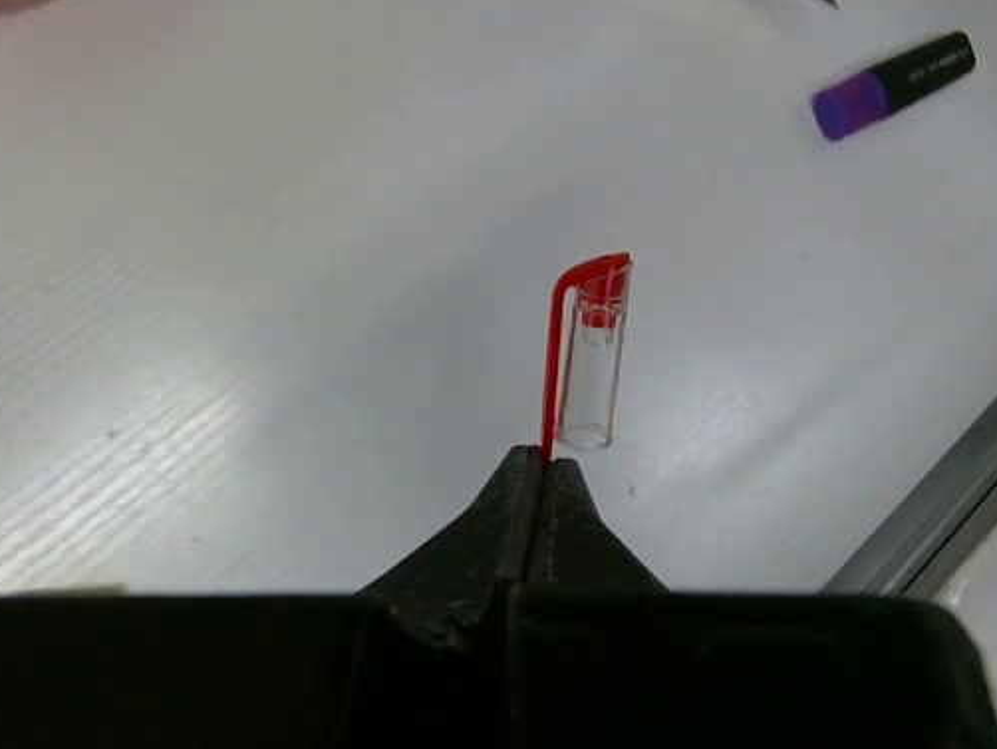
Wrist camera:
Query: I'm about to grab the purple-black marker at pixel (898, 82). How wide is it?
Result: 2.4 cm
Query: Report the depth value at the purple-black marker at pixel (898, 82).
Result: 38.7 cm
